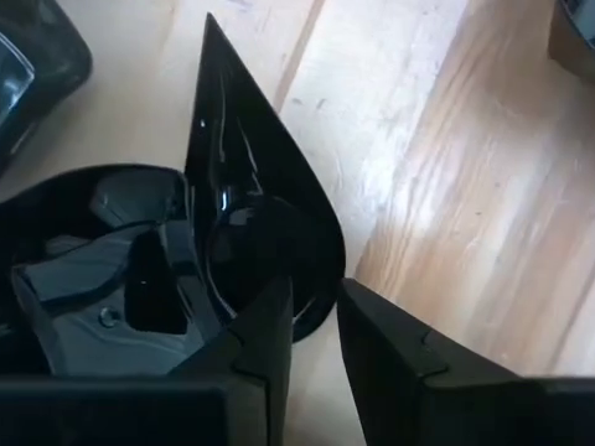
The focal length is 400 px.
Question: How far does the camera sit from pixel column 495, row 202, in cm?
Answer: 13.7cm

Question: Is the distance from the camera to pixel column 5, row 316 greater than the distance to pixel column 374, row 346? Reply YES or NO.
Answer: YES

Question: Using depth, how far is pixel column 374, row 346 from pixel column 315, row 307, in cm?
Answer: 5.6cm

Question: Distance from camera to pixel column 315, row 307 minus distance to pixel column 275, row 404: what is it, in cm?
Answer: 6.3cm

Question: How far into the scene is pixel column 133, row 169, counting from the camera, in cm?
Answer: 12.6cm

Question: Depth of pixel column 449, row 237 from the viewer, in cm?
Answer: 13.7cm

